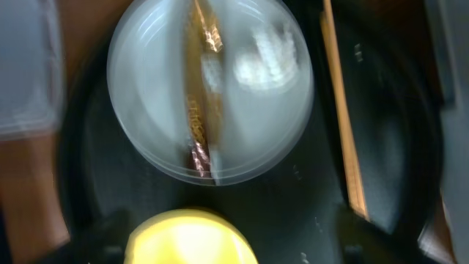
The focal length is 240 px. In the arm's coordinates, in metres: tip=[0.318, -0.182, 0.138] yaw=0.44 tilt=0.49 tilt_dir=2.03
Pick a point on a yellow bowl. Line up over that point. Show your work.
Yellow bowl: at (187, 237)
Going straight down, the gripper lands at: (235, 171)
Offset right in the image ≈ -0.042 m
Offset up in the image ≈ -0.057 m
Image right, in the arm's axes = (cos(yaw), sin(yaw)) = (cos(0.44), sin(0.44)) = (0.905, 0.426)
Image up, in the arm's axes = (-sin(yaw), cos(yaw)) = (-0.426, 0.905)
Move = offset right * image right + offset up * image up = -0.042 * (0.905, 0.426) + (-0.057) * (-0.426, 0.905) = (-0.014, -0.069) m
New position = tip + move = (0.318, -0.182) + (-0.014, -0.069) = (0.304, -0.251) m
Length of the move = sqrt((-0.014)^2 + (-0.069)^2) = 0.070 m
Already lined up (within 0.02 m)? 0.070 >= 0.02, so no
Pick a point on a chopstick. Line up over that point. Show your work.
Chopstick: at (357, 201)
Going straight down, the gripper lands at: (235, 171)
Offset right in the image ≈ 0.121 m
Offset up in the image ≈ -0.028 m
Image right, in the arm's axes = (cos(yaw), sin(yaw)) = (cos(0.44), sin(0.44)) = (0.905, 0.426)
Image up, in the arm's axes = (-sin(yaw), cos(yaw)) = (-0.426, 0.905)
Move = offset right * image right + offset up * image up = 0.121 * (0.905, 0.426) + (-0.028) * (-0.426, 0.905) = (0.121, 0.026) m
New position = tip + move = (0.318, -0.182) + (0.121, 0.026) = (0.439, -0.156) m
Length of the move = sqrt(0.121^2 + 0.026^2) = 0.124 m
Already lined up (within 0.02 m)? 0.124 >= 0.02, so no
